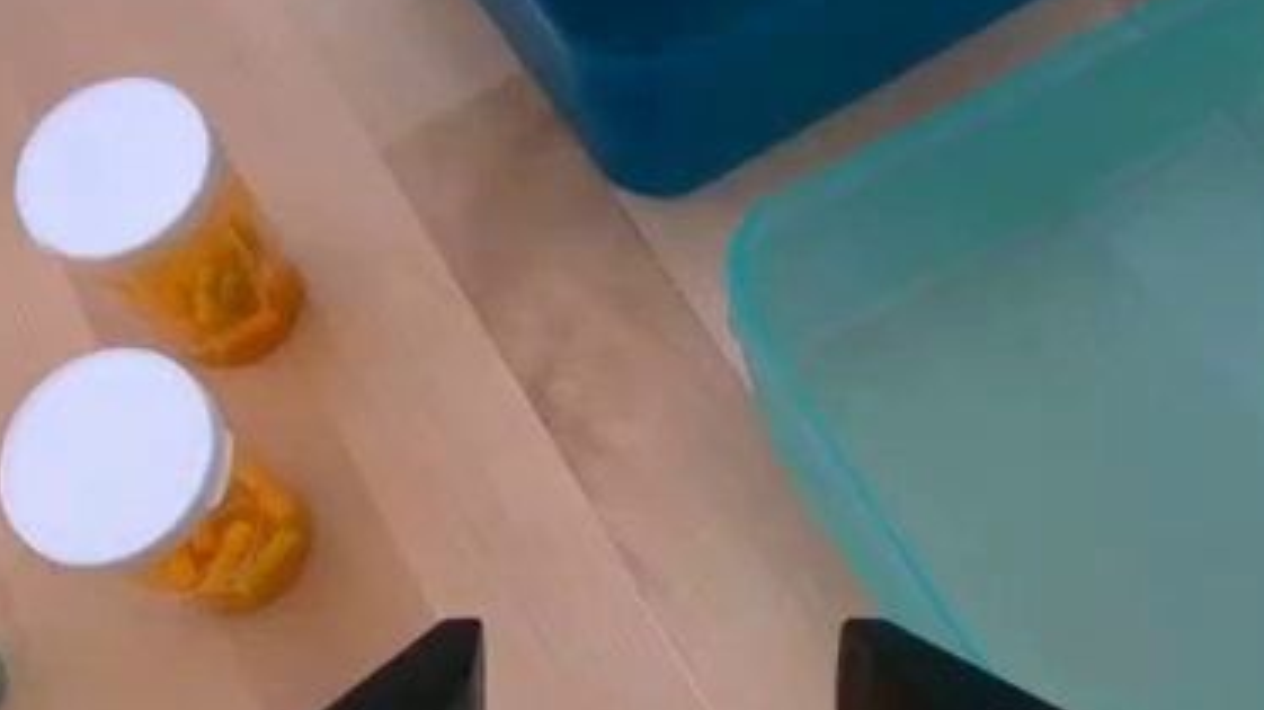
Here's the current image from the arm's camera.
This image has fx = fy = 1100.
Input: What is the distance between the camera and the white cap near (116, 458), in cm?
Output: 20 cm
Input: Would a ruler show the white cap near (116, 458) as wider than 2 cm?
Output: yep
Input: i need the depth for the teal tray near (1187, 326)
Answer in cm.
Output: 25 cm
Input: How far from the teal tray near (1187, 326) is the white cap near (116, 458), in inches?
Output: 9 in
